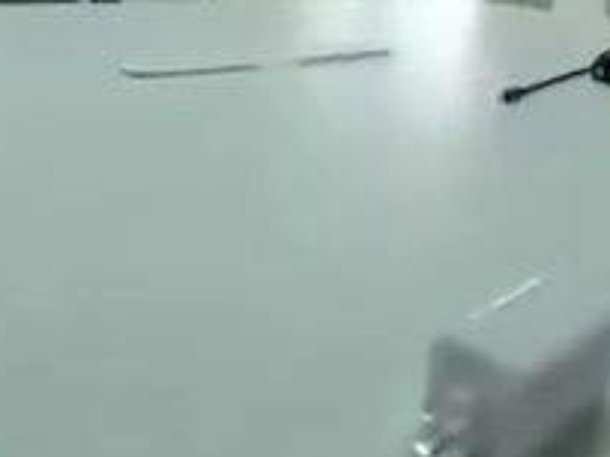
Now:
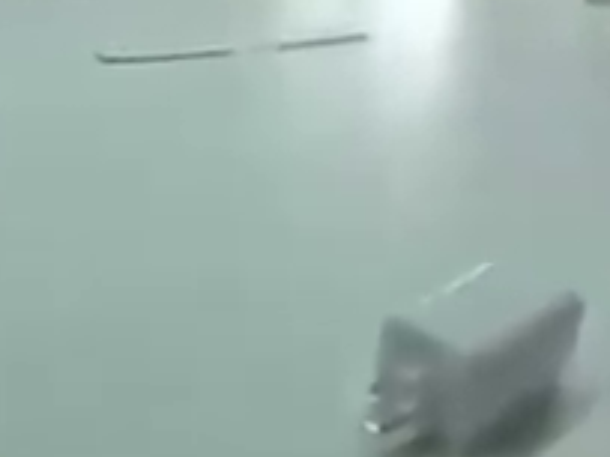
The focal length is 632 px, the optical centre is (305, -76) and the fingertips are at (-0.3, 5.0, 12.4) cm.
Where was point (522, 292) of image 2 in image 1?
[571, 308]
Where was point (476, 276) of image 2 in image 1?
[525, 291]
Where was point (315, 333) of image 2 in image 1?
[355, 351]
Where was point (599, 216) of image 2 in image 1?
out of view
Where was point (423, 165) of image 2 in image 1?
[454, 180]
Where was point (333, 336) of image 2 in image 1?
[373, 354]
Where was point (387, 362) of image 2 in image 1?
[438, 382]
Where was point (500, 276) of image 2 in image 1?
[549, 291]
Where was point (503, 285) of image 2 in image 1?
[551, 301]
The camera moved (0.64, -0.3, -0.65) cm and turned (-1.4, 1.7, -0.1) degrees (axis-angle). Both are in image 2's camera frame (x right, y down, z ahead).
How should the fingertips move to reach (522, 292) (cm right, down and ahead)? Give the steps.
Match in image 1: (571, 308)
Lens distortion: too large to triangulate
Depth by eye ≈ 13.7 cm
Right of the camera ≈ 5.6 cm
Down from the camera ≈ 9.6 cm
From the fingertips = (right, down, depth) - fingertips = (5.6, 9.6, 13.7) - (-0.3, 5.0, 12.4) = (5.9, 4.6, 1.3) cm
Between the fingers? no
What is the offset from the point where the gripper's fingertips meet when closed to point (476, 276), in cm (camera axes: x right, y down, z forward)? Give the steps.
Match in image 1: (525, 291)
Lens distortion: too large to triangulate
Depth by eye ≈ 14.7 cm
Right of the camera ≈ 4.6 cm
Down from the camera ≈ 9.5 cm
From the fingertips = (right, down, depth) - fingertips = (4.6, 9.5, 14.7) - (-0.3, 5.0, 12.4) = (4.9, 4.5, 2.3) cm
Between the fingers? no
